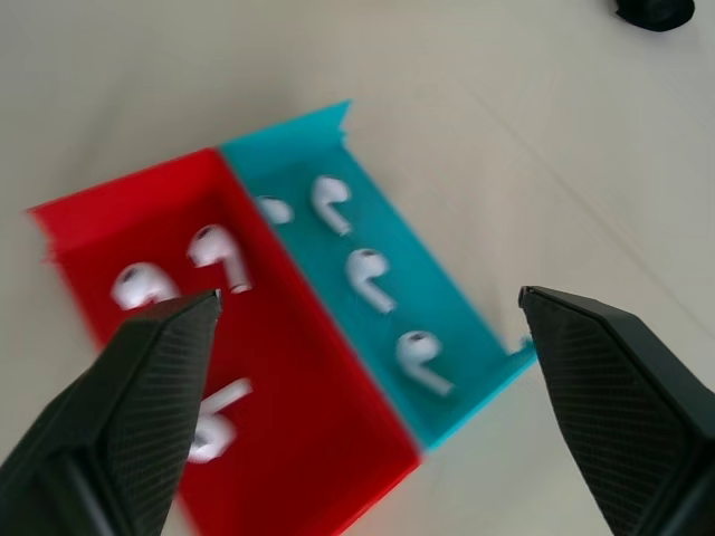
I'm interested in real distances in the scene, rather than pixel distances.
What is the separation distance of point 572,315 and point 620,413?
0.064ft

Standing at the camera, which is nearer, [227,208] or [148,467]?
[148,467]

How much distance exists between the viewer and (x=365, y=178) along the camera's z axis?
260mm

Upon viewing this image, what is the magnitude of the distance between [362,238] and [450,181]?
82mm

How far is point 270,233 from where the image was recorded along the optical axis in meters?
0.20

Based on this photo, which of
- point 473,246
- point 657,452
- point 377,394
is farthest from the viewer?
point 473,246

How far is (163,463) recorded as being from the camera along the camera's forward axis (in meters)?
0.07

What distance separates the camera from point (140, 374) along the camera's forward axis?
0.06 meters

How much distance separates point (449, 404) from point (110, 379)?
6.55 inches

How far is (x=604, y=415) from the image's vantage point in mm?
71

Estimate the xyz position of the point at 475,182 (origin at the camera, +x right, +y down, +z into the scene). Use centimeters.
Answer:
(8.1, -5.5, 29.1)

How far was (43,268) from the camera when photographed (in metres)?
0.20

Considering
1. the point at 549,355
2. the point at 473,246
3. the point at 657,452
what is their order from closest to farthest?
the point at 657,452 → the point at 549,355 → the point at 473,246

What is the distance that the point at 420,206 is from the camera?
273 mm

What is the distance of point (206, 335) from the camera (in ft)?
0.31

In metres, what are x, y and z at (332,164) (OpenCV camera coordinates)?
(-0.011, -0.059, 0.257)

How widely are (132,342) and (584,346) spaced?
0.248 ft

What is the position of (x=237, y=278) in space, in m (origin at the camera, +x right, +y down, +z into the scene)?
(-0.054, 0.006, 0.210)

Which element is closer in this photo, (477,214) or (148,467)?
(148,467)

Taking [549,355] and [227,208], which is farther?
[227,208]

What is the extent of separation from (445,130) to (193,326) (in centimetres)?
26.1

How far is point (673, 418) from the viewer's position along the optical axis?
2.26 inches

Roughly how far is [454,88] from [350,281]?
0.19 metres
